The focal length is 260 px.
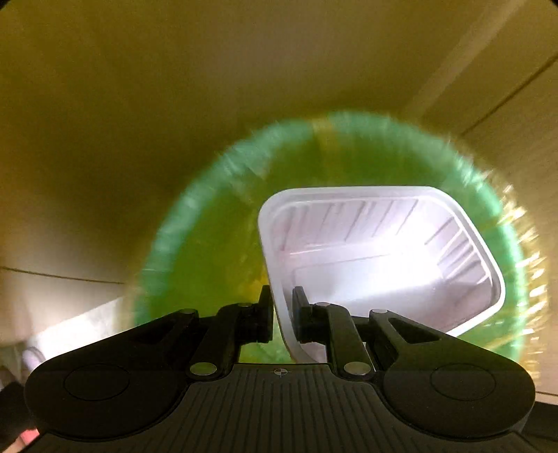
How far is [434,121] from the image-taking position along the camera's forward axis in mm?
198

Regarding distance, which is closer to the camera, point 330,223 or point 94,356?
point 94,356

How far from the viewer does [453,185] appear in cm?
20.6

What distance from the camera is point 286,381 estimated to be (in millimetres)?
53

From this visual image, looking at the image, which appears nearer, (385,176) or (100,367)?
(100,367)

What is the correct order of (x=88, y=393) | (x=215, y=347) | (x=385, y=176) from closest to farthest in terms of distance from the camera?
(x=88, y=393) < (x=215, y=347) < (x=385, y=176)

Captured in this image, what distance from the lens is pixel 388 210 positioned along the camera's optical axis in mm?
187

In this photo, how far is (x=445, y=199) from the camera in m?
0.18

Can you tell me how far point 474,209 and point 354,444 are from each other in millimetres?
251

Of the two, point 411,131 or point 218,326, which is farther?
point 411,131

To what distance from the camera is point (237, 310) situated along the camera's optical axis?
0.10m

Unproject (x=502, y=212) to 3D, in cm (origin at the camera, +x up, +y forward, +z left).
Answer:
(1.8, 18.9, -22.0)

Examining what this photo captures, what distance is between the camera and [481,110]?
0.18 m

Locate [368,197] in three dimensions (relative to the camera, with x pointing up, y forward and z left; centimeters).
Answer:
(2.3, 17.0, -5.9)

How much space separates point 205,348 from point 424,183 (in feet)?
0.74

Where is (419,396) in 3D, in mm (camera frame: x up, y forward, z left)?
(-36, 42, -30)

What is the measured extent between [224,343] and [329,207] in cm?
12.3

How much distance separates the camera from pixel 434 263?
208mm

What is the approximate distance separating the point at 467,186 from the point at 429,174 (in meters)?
0.04

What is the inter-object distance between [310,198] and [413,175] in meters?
0.12

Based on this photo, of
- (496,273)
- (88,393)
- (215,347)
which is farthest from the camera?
(496,273)

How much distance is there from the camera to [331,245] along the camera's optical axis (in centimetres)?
21.2

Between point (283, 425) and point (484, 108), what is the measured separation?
0.29m
